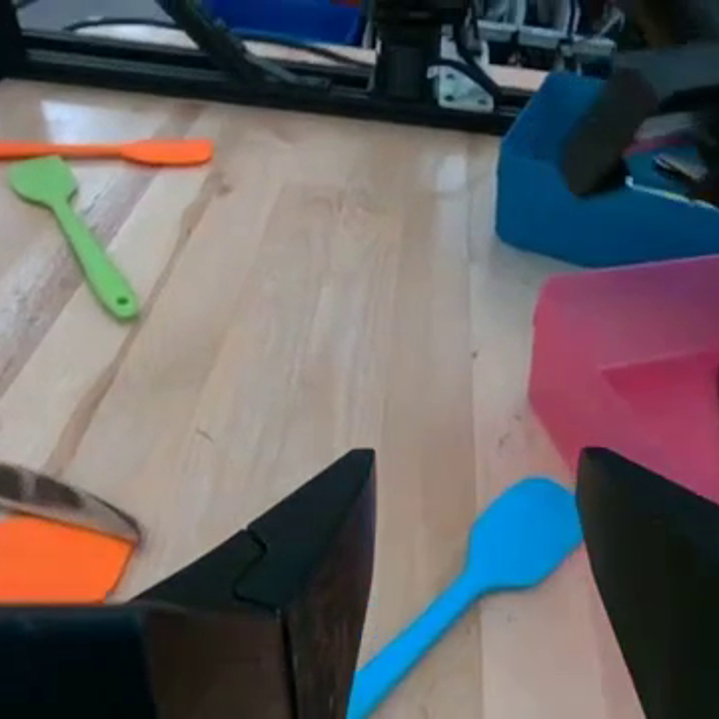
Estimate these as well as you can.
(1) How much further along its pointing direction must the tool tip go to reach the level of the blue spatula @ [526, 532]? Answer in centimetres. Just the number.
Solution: 14.7
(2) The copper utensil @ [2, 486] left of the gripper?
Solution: yes
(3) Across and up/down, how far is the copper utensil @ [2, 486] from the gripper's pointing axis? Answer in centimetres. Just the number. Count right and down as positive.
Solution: -18.8, 9.2
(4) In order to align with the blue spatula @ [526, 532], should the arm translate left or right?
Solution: right
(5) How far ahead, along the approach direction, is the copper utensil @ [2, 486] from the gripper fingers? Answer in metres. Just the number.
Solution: 0.146
